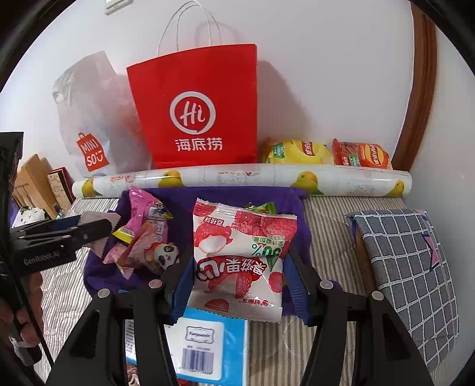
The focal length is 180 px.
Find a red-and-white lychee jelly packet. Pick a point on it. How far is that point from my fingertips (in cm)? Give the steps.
Where the fingertips would meet: at (243, 252), depth ≈ 12.9 cm
Red-and-white lychee jelly packet: at (240, 255), depth ≈ 9.9 cm
Ahead = object depth - fingertip depth = 9.9 - 12.9 = -3.0 cm
Right of the fingertips ≈ -0.2 cm
Down from the fingertips ≈ -0.7 cm
Distance = √(ahead² + right² + down²) = √((-3.0)² + (-0.2)² + (-0.7)²) = 3.1 cm
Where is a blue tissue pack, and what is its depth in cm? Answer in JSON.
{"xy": [207, 347], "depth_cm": 12.8}
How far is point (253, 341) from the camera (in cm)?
17.7
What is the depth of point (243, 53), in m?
0.21
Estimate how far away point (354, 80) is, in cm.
30.6
